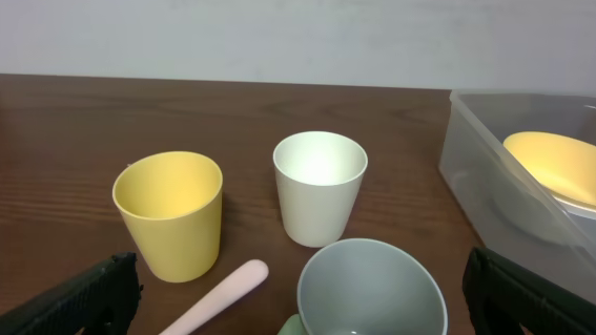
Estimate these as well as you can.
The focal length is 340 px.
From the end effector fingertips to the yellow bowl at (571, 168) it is thirty-nine centimetres.
